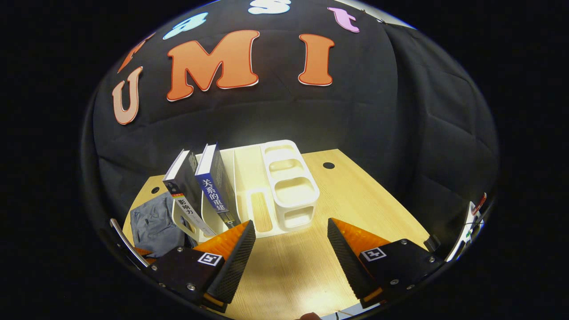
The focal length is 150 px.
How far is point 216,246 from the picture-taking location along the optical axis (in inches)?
3.40

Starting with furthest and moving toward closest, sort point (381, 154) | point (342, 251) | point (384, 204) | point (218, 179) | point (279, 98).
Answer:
1. point (381, 154)
2. point (279, 98)
3. point (384, 204)
4. point (218, 179)
5. point (342, 251)

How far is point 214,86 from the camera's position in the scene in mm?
375

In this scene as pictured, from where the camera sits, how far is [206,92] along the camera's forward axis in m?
0.38

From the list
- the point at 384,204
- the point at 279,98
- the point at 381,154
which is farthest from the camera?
the point at 381,154

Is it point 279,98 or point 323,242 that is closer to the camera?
point 323,242

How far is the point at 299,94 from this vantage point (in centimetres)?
47.9

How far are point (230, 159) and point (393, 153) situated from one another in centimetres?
90.0

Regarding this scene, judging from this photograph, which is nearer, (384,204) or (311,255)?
(311,255)

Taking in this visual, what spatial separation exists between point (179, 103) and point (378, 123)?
0.98 m

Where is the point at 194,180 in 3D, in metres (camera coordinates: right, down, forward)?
(-0.225, 0.046, 0.298)

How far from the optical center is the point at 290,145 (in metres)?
0.41

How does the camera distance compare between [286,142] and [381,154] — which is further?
[381,154]

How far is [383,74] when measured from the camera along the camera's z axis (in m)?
0.46

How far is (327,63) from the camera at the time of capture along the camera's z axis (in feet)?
1.32

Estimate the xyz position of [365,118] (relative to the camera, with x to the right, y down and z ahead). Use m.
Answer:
(0.410, -0.266, 0.619)

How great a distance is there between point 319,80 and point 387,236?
648 millimetres

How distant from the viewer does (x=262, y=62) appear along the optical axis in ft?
1.18

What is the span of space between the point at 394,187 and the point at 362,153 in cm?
38.5

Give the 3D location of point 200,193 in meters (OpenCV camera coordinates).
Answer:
(-0.221, 0.088, 0.314)

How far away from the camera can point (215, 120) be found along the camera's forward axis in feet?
1.54

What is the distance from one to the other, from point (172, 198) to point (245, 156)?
1.119ft

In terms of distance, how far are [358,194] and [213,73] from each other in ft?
2.28
